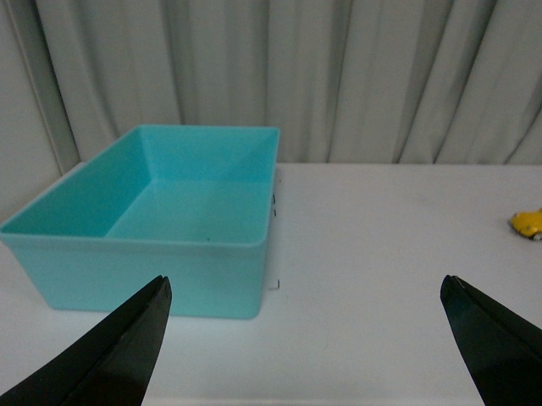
1. depth of the toy located at (528, 224)
Give it in mm. Leave out the unit.
505
2. Estimate the distance between the camera and the spot at (150, 87). Give it in mm. Leave out the unit.
571
3. What's the camera's distance to the spot at (165, 287), in mm? Leave out the unit.
98
4. Distance of the toy located at (528, 224) relative to the spot at (310, 283), in mm? Leave out the unit.
356
5. From the camera, how far is the spot at (32, 123), in mm? Leave out the unit.
549
6. Depth to the spot at (136, 90), please. Give it in mm. Leave out the unit.
573
